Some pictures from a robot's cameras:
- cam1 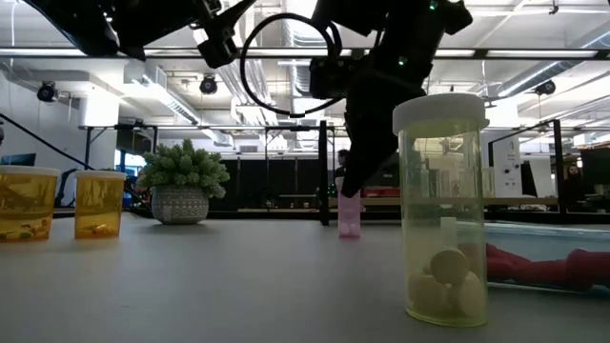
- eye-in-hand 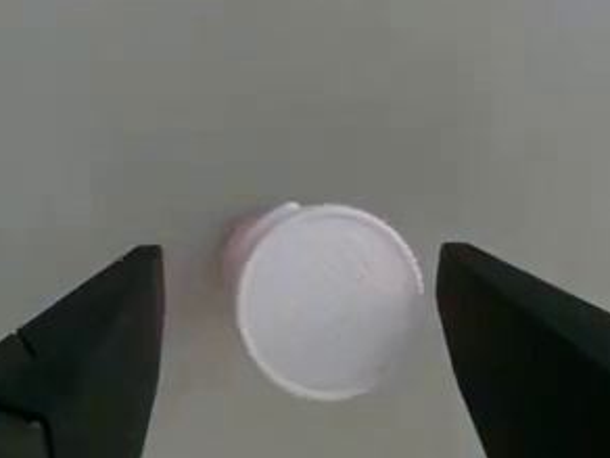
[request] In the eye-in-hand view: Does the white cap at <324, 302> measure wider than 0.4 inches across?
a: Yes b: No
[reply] a
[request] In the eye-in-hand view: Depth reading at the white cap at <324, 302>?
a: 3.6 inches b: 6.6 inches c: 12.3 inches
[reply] a
